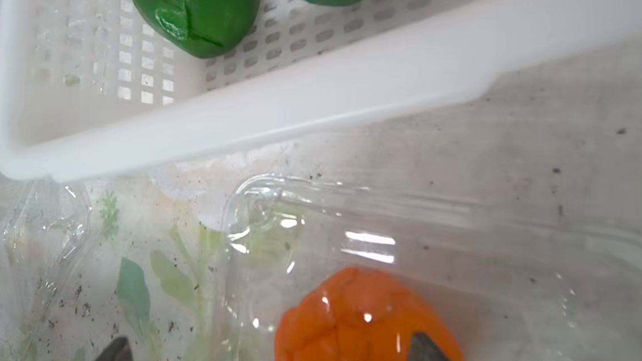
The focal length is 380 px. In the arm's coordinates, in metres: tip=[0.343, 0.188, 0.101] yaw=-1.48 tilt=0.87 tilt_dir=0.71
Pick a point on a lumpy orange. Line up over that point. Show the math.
Lumpy orange: pixel (346, 333)
Spot straight below the gripper: (355, 309)
Offset right in the image ~ -0.003 m
Offset up in the image ~ -0.007 m
Image right, in the arm's axes = (cos(yaw), sin(yaw)) = (cos(-1.48), sin(-1.48)) = (0.091, -0.996)
Image up, in the arm's axes = (-sin(yaw), cos(yaw)) = (0.996, 0.091)
Move = offset right * image right + offset up * image up = -0.003 * (0.091, -0.996) + (-0.007) * (0.996, 0.091) = (-0.007, 0.002) m
Target = tip + move = (0.343, 0.188) + (-0.007, 0.002) = (0.336, 0.190) m
Length of the move = sqrt((-0.007)**2 + 0.002**2) = 0.007 m
Lined up already (within 0.02 m)? 0.007 < 0.02, so yes
